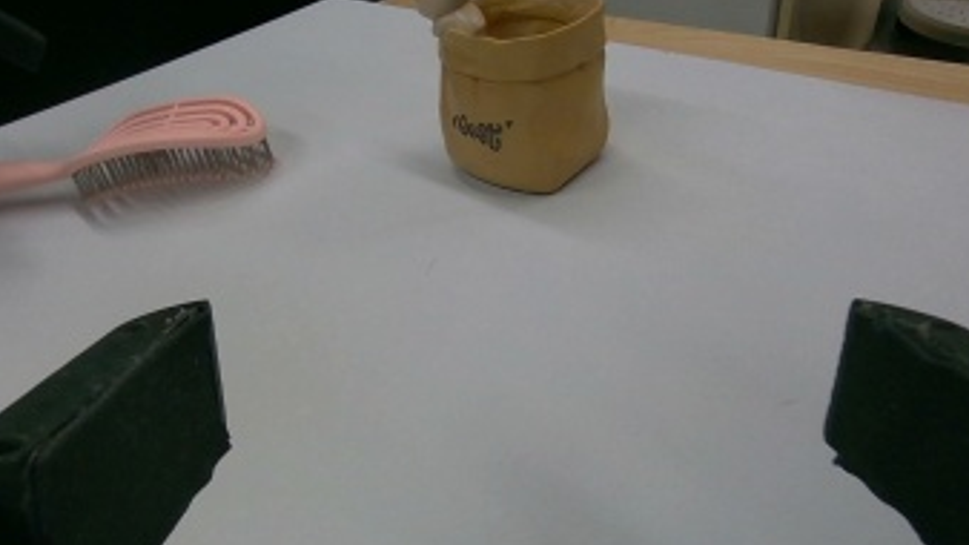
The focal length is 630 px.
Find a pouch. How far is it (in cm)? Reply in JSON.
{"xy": [520, 90], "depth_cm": 27.0}
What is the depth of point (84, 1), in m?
1.10
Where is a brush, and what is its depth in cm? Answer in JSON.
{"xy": [147, 144], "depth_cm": 35.8}
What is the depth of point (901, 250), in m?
0.23
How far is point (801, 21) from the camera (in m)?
1.35
